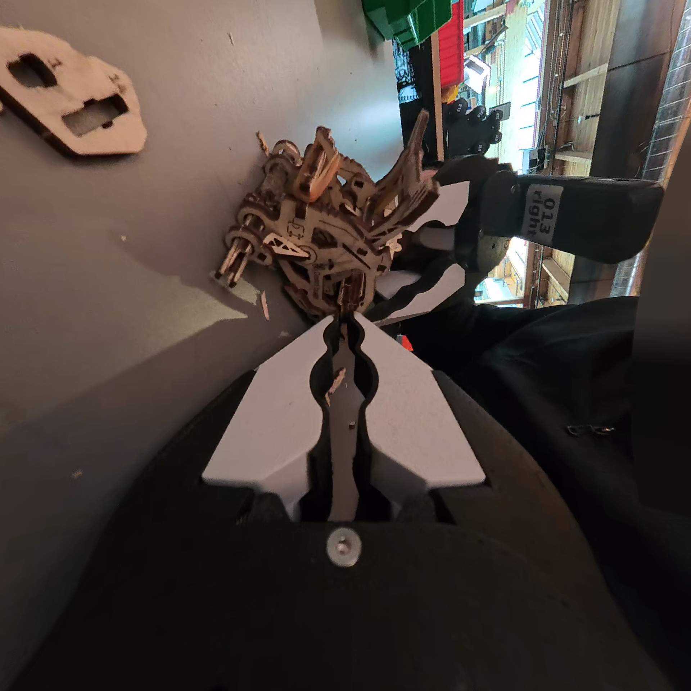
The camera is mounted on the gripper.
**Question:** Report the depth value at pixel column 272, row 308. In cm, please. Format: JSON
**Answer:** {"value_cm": 13.2}

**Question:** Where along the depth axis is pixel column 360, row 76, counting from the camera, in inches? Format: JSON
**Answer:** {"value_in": 12.2}

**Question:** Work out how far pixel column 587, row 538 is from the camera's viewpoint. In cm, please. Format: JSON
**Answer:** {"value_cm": 18.9}

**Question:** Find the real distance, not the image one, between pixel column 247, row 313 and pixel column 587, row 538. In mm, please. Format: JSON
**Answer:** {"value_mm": 252}

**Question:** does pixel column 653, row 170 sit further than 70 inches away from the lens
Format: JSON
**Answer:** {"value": true}

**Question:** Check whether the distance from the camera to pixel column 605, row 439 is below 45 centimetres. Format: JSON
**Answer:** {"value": true}

